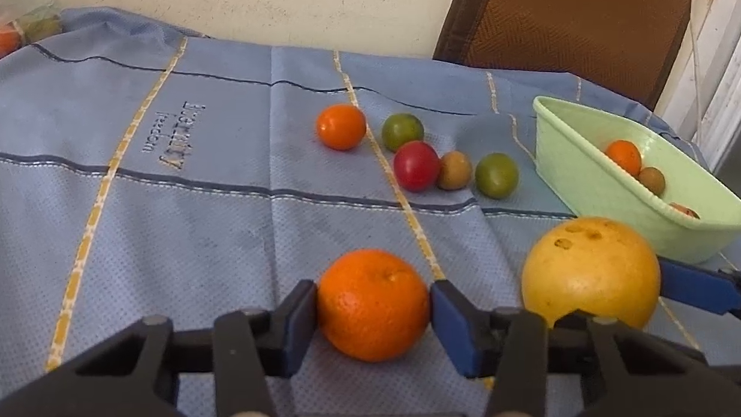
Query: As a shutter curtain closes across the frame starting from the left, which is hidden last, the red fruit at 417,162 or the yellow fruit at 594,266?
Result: the yellow fruit
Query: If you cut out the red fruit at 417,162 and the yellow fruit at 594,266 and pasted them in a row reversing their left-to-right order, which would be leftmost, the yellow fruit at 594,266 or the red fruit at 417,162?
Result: the yellow fruit
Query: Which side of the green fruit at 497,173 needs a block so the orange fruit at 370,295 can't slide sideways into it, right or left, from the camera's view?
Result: left
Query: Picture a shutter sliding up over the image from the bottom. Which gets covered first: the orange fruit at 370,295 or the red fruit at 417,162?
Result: the orange fruit
